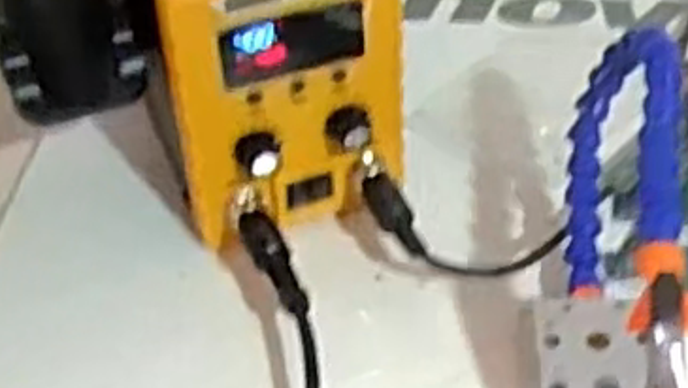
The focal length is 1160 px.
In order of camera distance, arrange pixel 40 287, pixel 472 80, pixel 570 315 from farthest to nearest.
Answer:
1. pixel 472 80
2. pixel 40 287
3. pixel 570 315

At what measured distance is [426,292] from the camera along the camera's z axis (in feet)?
1.629

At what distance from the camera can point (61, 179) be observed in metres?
0.558

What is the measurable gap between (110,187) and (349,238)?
122 millimetres

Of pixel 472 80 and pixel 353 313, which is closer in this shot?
pixel 353 313

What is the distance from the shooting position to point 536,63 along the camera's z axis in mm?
609

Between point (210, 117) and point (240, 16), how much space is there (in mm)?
45

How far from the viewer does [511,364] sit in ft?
1.531

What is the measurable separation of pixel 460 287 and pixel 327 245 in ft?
0.207

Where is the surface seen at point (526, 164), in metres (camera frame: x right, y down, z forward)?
(0.087, -0.014, 0.550)

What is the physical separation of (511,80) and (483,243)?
0.119 metres

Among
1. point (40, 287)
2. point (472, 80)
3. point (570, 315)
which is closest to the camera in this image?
point (570, 315)

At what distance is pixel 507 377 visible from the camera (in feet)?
1.517

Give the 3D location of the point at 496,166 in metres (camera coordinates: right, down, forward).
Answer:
(0.073, -0.013, 0.551)

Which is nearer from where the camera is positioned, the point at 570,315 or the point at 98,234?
the point at 570,315

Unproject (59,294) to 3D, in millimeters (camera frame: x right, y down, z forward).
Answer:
(-123, 43, 519)

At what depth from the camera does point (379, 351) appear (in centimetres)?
47.5

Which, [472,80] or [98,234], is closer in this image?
[98,234]

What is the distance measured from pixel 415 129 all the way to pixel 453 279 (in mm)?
103

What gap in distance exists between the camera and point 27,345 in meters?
0.499

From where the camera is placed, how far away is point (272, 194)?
0.495 meters

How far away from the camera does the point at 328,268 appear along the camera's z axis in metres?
0.507

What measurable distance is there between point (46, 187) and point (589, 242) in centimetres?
25.0
